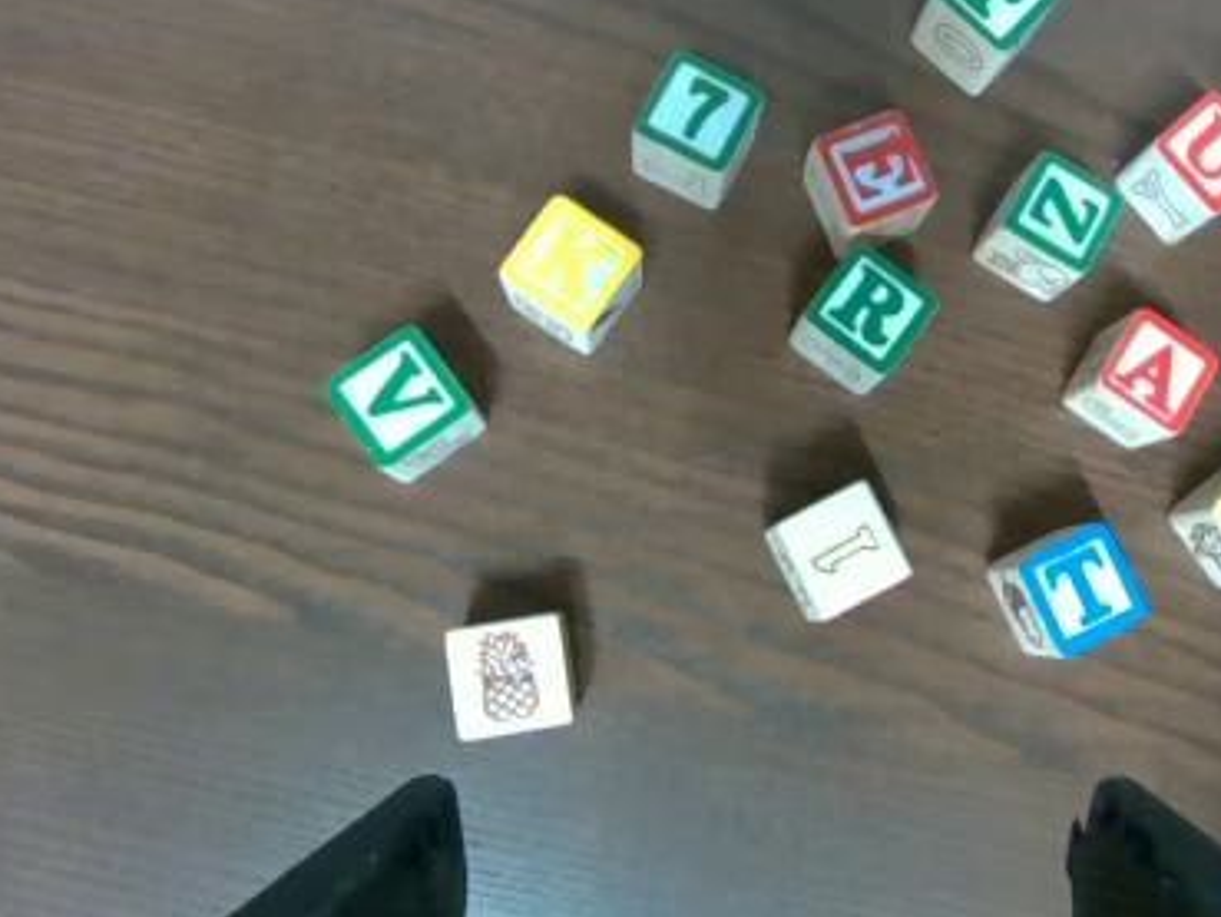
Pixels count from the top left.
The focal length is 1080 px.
Which of the fish-picture cube at pixel 398,395 or the pineapple-picture cube at pixel 507,657 would a wiper moving upward from the image's bottom border reach sooner? the pineapple-picture cube
In a top-to-bottom list of what's in the photo, would the fish-picture cube at pixel 398,395 be placed after the pineapple-picture cube at pixel 507,657? no
With sorted(objs, key=lambda o: o.x), would the fish-picture cube at pixel 398,395 appear after or before a detection at the image's centre column? before
To set a sponge in the opposite half of the image from the fish-picture cube at pixel 398,395, should the robot put it in the right or left half? right
